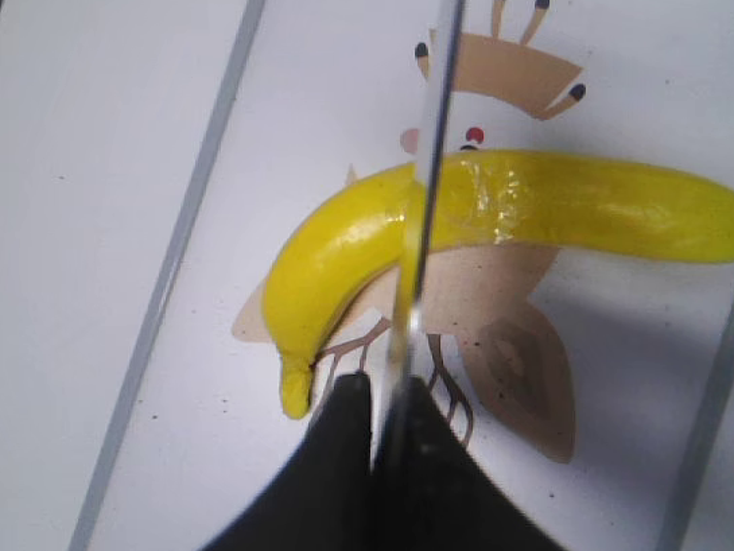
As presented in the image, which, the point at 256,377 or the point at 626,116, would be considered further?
the point at 256,377

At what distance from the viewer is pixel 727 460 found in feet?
0.79

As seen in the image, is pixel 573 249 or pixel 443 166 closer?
pixel 443 166

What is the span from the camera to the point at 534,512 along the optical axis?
0.25 meters

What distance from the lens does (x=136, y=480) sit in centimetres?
27.9

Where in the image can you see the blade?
(427, 205)

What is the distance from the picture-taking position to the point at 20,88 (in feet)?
0.97

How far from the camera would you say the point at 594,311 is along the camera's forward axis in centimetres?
24.4

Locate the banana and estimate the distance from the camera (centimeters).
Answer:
(566, 205), 21.8 centimeters

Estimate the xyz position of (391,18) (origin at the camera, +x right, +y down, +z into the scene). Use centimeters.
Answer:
(1.0, -10.2, 25.9)

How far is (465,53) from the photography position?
9.98 inches

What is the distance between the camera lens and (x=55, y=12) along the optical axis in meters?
0.29

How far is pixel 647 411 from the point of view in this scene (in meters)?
0.24

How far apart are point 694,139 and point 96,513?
0.917 feet

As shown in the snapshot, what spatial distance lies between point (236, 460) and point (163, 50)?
0.17 metres

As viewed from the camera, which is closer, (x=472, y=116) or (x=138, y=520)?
(x=472, y=116)

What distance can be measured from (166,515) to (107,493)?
0.091 feet

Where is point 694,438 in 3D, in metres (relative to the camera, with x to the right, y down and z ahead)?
(0.117, 0.058, 0.240)

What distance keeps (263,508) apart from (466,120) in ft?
0.67
